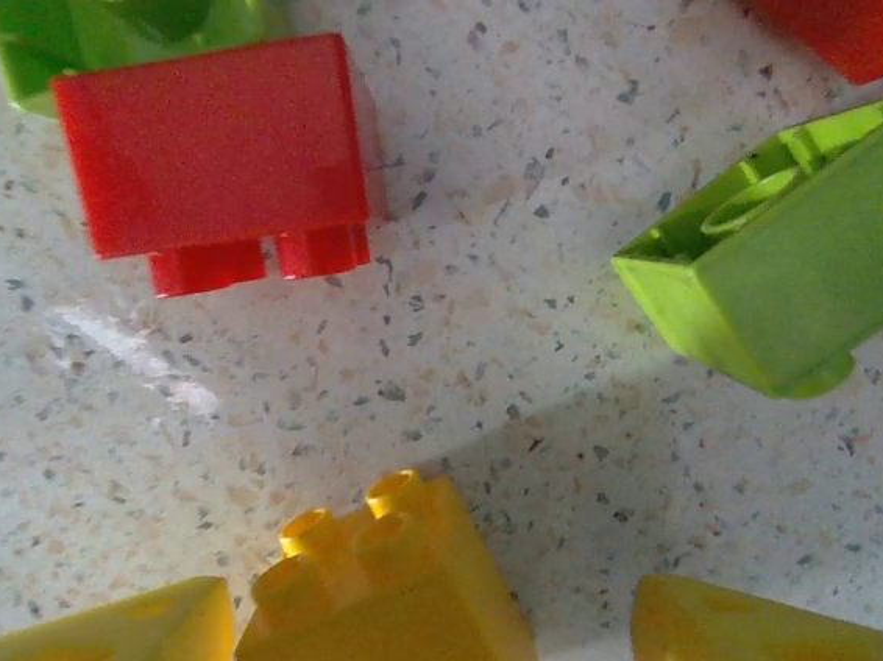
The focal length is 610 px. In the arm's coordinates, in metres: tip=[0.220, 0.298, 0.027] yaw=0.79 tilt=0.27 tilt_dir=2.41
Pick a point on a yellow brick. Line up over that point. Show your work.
Yellow brick: at (389, 641)
Where the gripper would land: (431, 607)
Error right in the picture ≈ -0.005 m
Error up in the picture ≈ 0.004 m
Picture right, in the arm's axes = (cos(yaw), sin(yaw)) = (cos(0.79), sin(0.79)) = (0.704, 0.710)
Picture up, in the arm's axes = (-sin(yaw), cos(yaw)) = (-0.710, 0.704)
Move = error right · picture right + error up · picture up = -0.005 · (0.704, 0.710) + 0.004 · (-0.710, 0.704) = (-0.006, -0.001) m
Goal = tip + move = (0.220, 0.298) + (-0.006, -0.001) = (0.214, 0.297) m
Distance to move = √((-0.006)² + (-0.001)²) = 0.006 m
Lined up to begin with (within 0.02 m)? 0.006 < 0.02, so yes
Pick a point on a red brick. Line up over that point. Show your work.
Red brick: at (217, 147)
Where the gripper would land: (431, 607)
Error right in the picture ≈ -0.022 m
Error up in the picture ≈ 0.064 m
Picture right, in the arm's axes = (cos(yaw), sin(yaw)) = (cos(0.79), sin(0.79)) = (0.704, 0.710)
Picture up, in the arm's axes = (-sin(yaw), cos(yaw)) = (-0.710, 0.704)
Move = error right · picture right + error up · picture up = -0.022 · (0.704, 0.710) + 0.064 · (-0.710, 0.704) = (-0.061, 0.029) m
Goal = tip + move = (0.220, 0.298) + (-0.061, 0.029) = (0.159, 0.327) m
Distance to move = √((-0.061)² + 0.029²) = 0.068 m
Lined up to begin with (within 0.02 m)? 0.068 ≥ 0.02, so no
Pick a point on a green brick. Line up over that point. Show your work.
Green brick: at (794, 282)
Where the gripper would land: (431, 607)
Error right in the picture ≈ 0.041 m
Error up in the picture ≈ 0.049 m
Picture right, in the arm's axes = (cos(yaw), sin(yaw)) = (cos(0.79), sin(0.79)) = (0.704, 0.710)
Picture up, in the arm's axes = (-sin(yaw), cos(yaw)) = (-0.710, 0.704)
Move = error right · picture right + error up · picture up = 0.041 · (0.704, 0.710) + 0.049 · (-0.710, 0.704) = (-0.006, 0.064) m
Goal = tip + move = (0.220, 0.298) + (-0.006, 0.064) = (0.214, 0.362) m
Distance to move = √((-0.006)² + 0.064²) = 0.064 m
Lined up to begin with (within 0.02 m)? 0.064 ≥ 0.02, so no
